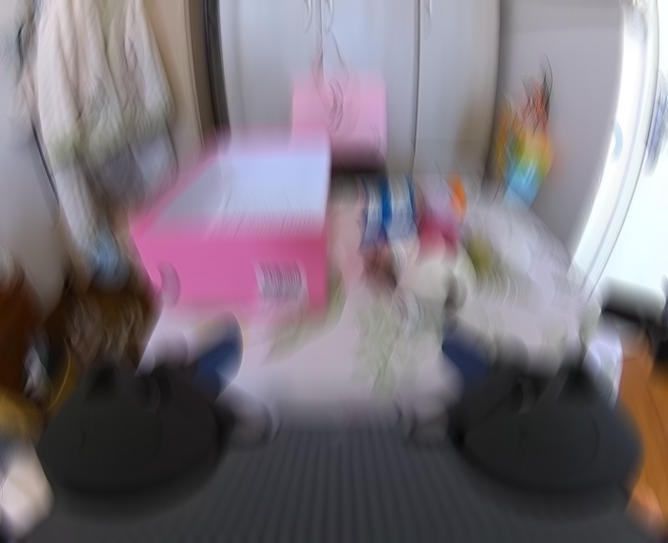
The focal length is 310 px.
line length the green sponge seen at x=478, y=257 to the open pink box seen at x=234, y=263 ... 28.0 cm
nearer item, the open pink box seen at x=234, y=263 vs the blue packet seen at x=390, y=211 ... the open pink box
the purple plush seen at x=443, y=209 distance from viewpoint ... 38.3 cm
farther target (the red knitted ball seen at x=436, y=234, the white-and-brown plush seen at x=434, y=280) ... the red knitted ball
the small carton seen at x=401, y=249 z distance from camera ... 38.8 cm
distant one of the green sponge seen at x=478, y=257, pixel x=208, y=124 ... pixel x=208, y=124
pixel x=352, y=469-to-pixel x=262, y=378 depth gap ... 21.5 cm
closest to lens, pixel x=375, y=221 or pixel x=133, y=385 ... pixel x=133, y=385
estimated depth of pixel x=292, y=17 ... 82.4 cm
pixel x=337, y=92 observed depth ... 94.0 cm
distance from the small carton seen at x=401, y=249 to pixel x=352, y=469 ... 35.4 cm
